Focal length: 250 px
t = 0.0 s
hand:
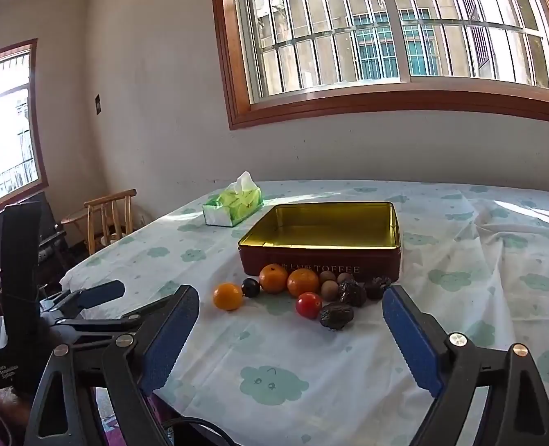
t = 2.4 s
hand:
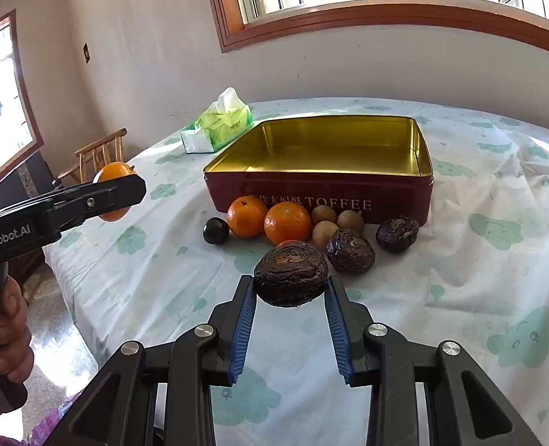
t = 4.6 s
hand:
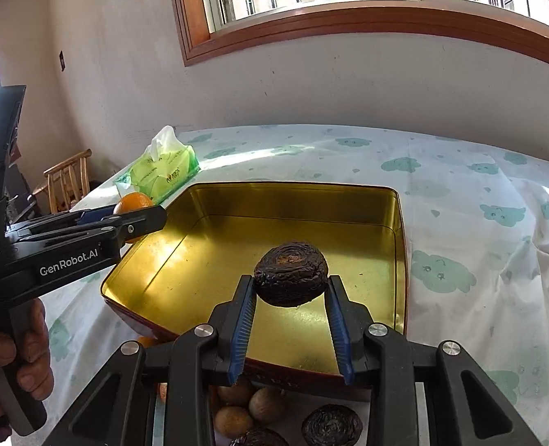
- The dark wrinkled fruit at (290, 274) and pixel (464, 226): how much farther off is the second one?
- about 0.110m
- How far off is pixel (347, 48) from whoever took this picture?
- about 0.485m
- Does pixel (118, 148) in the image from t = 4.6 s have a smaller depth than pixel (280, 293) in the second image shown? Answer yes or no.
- no
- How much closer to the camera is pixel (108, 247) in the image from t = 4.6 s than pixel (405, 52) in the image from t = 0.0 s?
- 0.554m
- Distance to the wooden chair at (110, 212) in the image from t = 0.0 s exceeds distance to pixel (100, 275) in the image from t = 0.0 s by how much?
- about 0.806m
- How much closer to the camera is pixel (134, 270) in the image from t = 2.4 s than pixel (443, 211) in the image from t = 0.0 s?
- 0.220m
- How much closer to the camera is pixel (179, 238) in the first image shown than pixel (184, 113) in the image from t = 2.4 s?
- 0.666m
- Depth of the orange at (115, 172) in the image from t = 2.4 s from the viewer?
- about 0.137m
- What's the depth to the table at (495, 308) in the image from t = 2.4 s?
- about 0.118m
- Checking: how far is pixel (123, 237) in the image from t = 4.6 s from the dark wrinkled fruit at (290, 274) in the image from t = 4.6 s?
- about 0.104m
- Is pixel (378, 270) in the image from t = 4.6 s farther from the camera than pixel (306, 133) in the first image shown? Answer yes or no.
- no
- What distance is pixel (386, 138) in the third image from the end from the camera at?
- about 0.756m
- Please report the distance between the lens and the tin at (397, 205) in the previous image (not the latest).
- about 0.198m
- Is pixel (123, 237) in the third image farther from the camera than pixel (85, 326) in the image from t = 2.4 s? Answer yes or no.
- no
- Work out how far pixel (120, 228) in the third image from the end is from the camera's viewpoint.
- about 1.236m
